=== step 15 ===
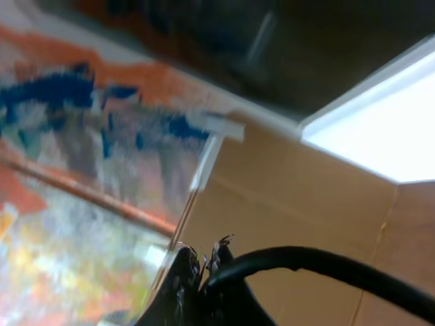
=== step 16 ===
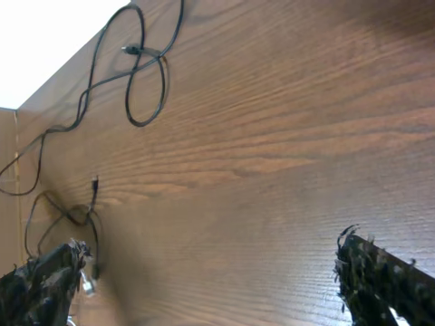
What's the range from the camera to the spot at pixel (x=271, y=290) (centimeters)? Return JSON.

{"estimate_cm": 33.5}

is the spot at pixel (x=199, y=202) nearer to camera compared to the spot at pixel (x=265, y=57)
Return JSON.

{"estimate": false}

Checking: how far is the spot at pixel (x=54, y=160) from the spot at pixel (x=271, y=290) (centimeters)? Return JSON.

{"estimate_cm": 58.7}

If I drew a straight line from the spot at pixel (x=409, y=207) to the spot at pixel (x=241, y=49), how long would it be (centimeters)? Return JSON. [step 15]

{"estimate_cm": 67.6}

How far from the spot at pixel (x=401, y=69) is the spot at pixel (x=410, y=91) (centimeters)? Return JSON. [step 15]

{"estimate_cm": 4.3}

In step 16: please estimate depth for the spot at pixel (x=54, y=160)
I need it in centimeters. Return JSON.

{"estimate_cm": 68.0}

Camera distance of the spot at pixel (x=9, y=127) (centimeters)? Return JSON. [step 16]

{"estimate_cm": 84.1}

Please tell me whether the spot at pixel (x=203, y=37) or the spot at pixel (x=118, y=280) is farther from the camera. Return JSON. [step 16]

{"estimate": "spot at pixel (x=118, y=280)"}

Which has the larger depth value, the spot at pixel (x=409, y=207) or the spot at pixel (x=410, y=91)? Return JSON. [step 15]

{"estimate": "spot at pixel (x=409, y=207)"}

